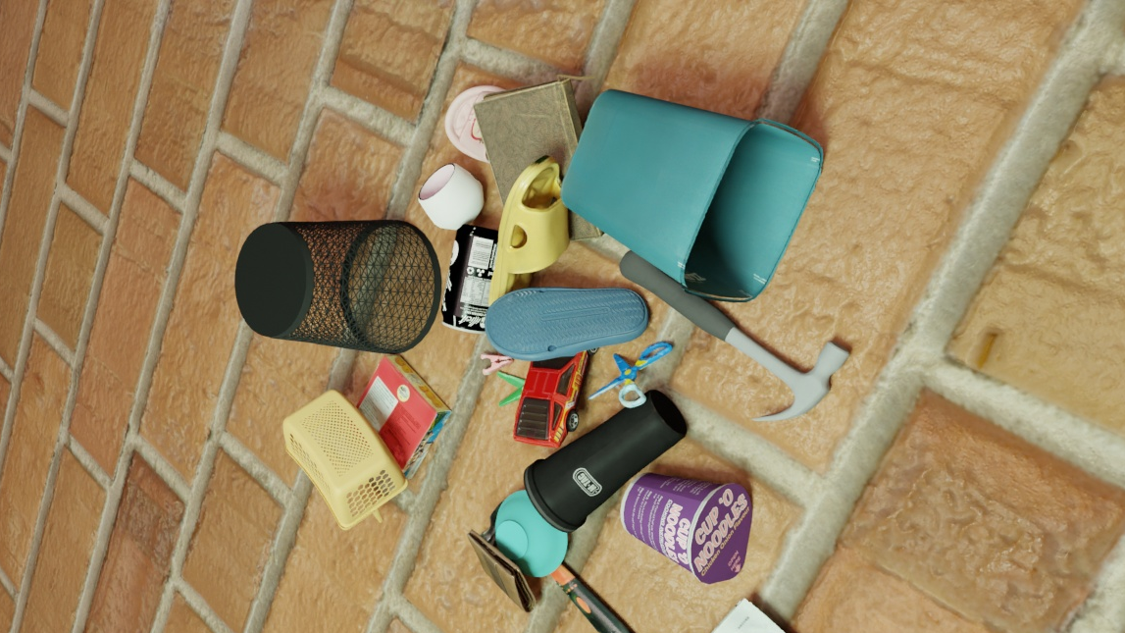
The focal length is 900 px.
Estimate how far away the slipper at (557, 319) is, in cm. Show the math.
Edges: (485, 323), (648, 323)
Physical size across the view ≈ 21.2 cm
Size in pixels = 648 - 485 = 163 px
Distance = focal length * physical size / size in pixels = 900 * 21.2 / 163 = 117.1 cm
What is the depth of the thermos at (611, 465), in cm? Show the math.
Edges: (538, 511), (668, 397)
Physical size across the view ≈ 22.4 cm
Size in pixels = sqrt((668 - 538)^2 + (511 - 397)^2) = 173 px
Distance = focal length * physical size / size in pixels = 900 * 22.4 / 173 = 116.5 cm
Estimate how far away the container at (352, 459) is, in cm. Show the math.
Edges: (301, 408), (379, 520)
Physical size across the view ≈ 21.2 cm
Size in pixels = sqrt((379 - 301)^2 + (520 - 408)^2) = 136 px
Distance = focal length * physical size / size in pixels = 900 * 21.2 / 136 = 140.3 cm
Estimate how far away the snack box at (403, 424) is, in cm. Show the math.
Edges: (384, 356), (409, 478)
Physical size across the view ≈ 19.7 cm
Size in pixels = sqrt((409 - 384)^2 + (478 - 356)^2) = 125 px
Distance = focal length * physical size / size in pixels = 900 * 19.7 / 125 = 141.8 cm
